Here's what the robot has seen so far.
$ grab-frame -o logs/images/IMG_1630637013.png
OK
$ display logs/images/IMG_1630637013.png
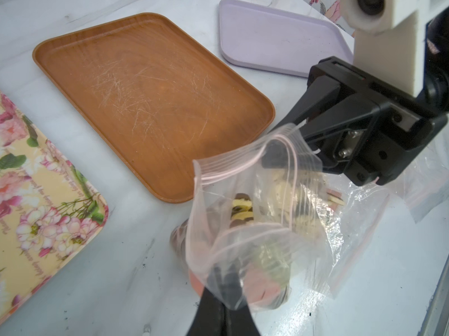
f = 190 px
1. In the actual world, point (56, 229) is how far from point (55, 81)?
7.3 inches.
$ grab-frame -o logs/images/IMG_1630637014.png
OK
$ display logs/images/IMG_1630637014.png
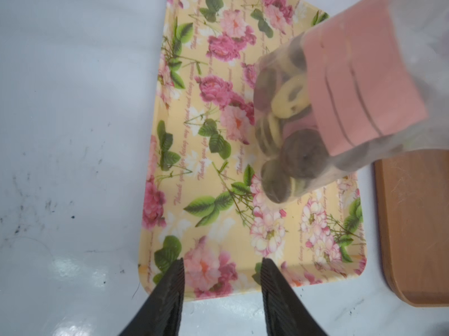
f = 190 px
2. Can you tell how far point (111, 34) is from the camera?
6.0 inches.
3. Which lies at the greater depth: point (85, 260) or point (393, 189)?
Point (393, 189).
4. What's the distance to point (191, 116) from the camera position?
6.3 inches.
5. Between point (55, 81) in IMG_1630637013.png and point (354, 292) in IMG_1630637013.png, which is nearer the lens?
Point (354, 292) in IMG_1630637013.png.
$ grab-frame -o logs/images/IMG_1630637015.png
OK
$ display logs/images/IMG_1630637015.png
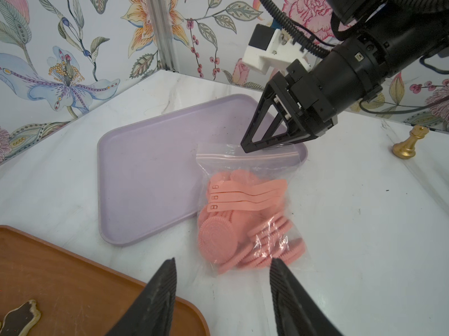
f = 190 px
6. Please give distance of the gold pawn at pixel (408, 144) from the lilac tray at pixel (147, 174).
15.7 inches.
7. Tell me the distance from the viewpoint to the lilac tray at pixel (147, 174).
11.3 inches.
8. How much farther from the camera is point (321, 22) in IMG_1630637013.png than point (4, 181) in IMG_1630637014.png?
14.3 inches.
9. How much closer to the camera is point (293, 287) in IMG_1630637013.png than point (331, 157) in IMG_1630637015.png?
4.2 inches.
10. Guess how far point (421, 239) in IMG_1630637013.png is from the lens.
9.9 inches.
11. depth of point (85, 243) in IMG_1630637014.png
4.8 inches.
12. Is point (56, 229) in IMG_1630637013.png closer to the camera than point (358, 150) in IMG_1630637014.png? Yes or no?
No.
